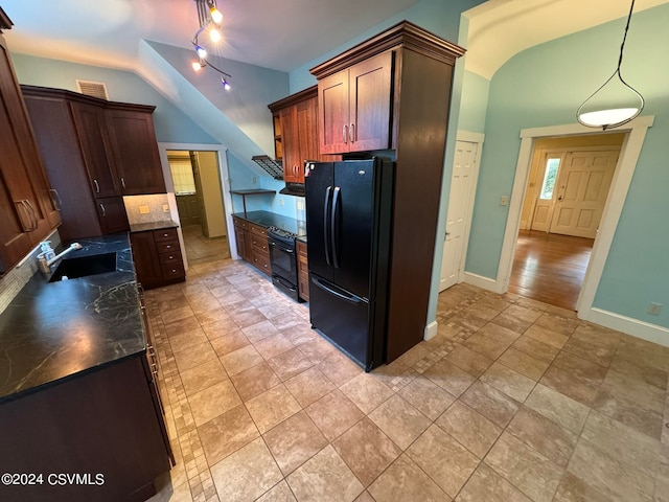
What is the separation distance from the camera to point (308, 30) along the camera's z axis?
266 centimetres

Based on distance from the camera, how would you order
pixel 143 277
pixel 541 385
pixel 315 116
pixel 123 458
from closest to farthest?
pixel 123 458 < pixel 541 385 < pixel 315 116 < pixel 143 277

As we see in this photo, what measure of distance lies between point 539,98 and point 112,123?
5.21 meters

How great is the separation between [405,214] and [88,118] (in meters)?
3.90

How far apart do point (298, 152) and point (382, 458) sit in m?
3.21

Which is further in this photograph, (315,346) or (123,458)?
(315,346)

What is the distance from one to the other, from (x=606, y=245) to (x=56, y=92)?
615 centimetres

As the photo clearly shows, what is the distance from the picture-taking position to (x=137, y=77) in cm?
372

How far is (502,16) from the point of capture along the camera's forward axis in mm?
2295

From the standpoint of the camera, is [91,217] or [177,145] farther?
[177,145]

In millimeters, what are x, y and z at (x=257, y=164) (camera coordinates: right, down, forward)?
(-1340, -1504, 4535)

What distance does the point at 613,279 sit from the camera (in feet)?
9.16

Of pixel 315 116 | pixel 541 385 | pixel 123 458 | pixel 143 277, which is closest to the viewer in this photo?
pixel 123 458

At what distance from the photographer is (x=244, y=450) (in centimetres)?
168

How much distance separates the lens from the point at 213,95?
10.7 ft

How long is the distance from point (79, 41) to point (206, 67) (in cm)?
125

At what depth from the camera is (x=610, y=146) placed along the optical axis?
586 centimetres

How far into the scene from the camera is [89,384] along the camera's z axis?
113 cm

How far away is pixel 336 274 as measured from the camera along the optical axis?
239 centimetres

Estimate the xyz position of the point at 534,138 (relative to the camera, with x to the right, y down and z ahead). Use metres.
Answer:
(2.41, -1.35, 3.13)

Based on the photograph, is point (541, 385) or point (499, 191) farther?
point (499, 191)

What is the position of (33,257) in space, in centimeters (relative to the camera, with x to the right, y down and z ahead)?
(-246, 6, 213)

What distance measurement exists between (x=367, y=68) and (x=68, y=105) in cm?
340
